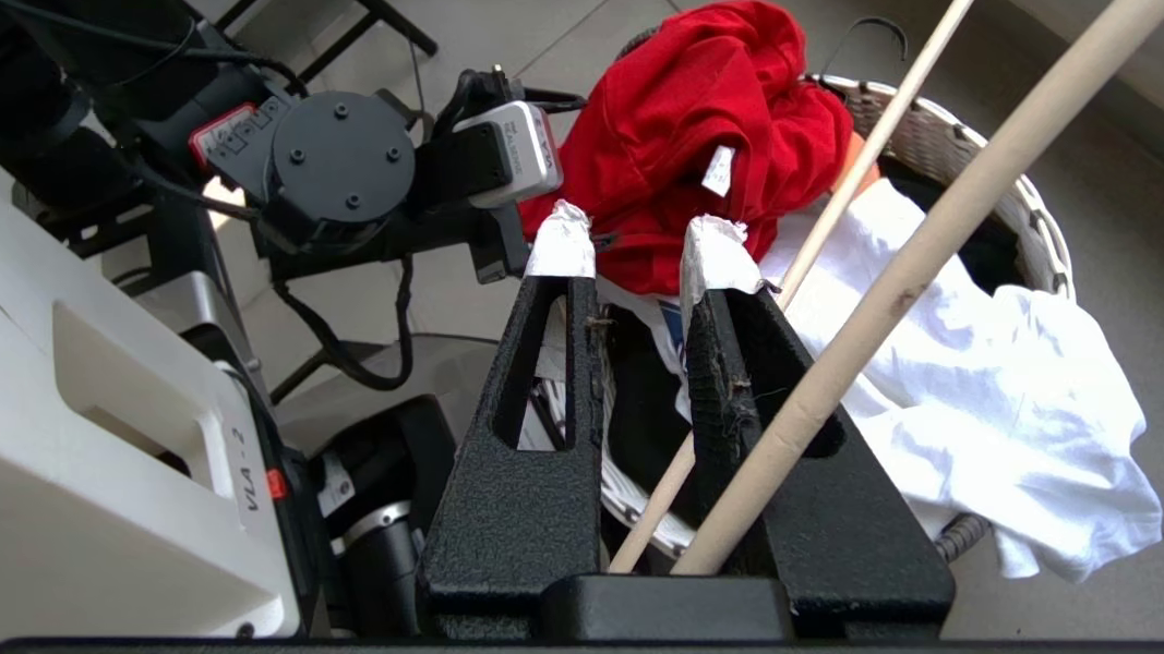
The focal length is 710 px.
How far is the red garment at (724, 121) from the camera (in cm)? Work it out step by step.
Real size ≈ 18.9 cm
Edge pixels: (612, 237), (804, 39)
Size in the image = √((804 − 612)² + (237 − 39)²) = 276 px
Distance from the camera = focal length × real size / size in the image = 710 × 18.9 / 276 = 48.6 cm
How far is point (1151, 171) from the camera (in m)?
0.688
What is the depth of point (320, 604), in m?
0.512
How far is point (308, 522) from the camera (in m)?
0.562
